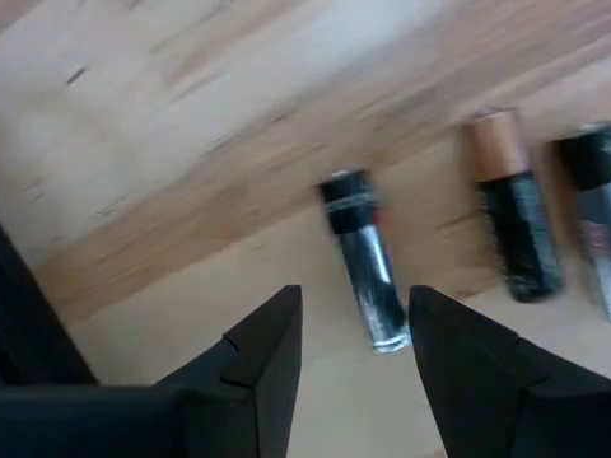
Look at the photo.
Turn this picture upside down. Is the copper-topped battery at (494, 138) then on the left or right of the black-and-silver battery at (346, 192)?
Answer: left
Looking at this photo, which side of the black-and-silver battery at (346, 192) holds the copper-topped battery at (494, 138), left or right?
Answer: right
